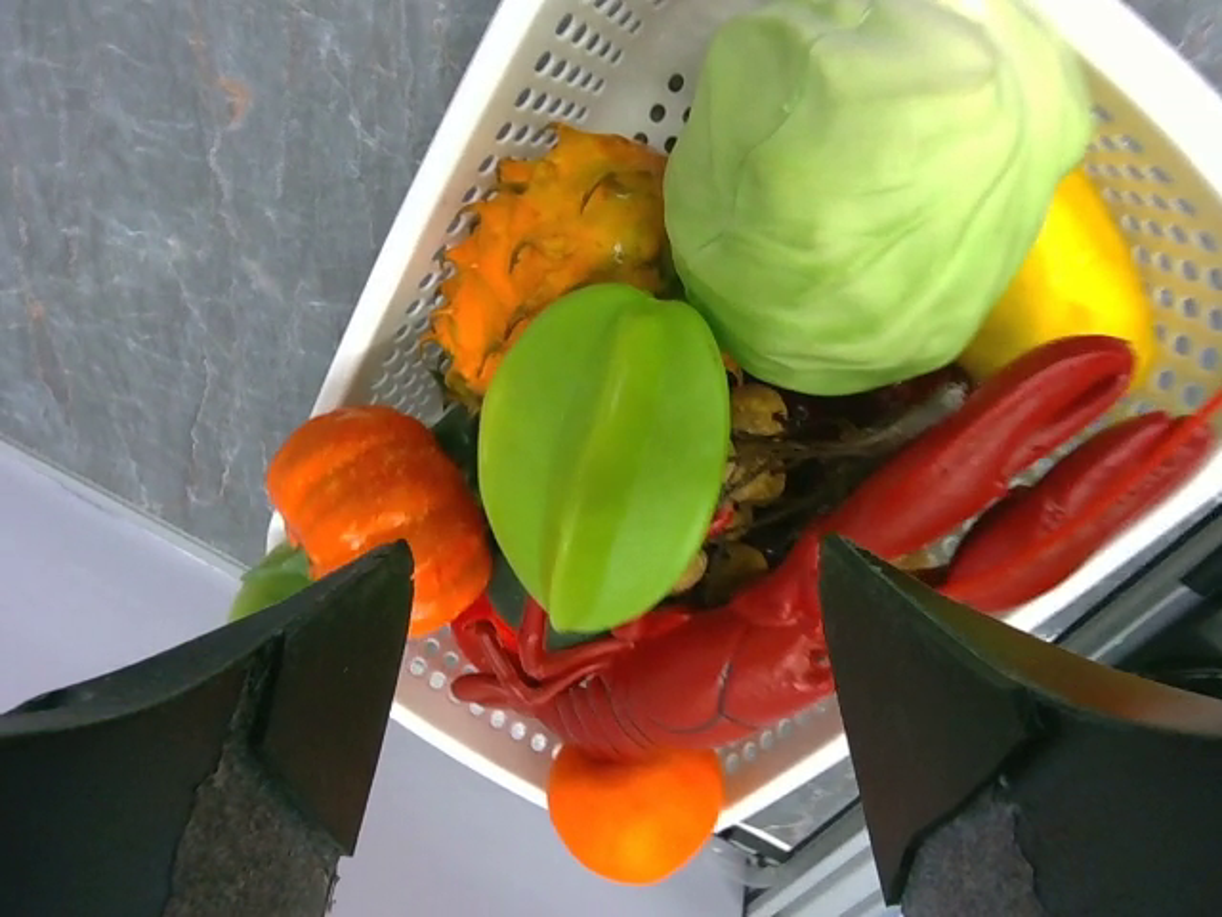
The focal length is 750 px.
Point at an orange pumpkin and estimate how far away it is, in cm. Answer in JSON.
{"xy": [363, 478], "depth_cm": 22.3}
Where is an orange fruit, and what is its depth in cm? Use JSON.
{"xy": [634, 820], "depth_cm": 29.0}
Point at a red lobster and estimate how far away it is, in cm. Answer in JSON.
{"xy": [694, 679], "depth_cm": 24.2}
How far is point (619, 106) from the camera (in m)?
0.27
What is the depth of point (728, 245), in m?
0.15
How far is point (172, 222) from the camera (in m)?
0.35
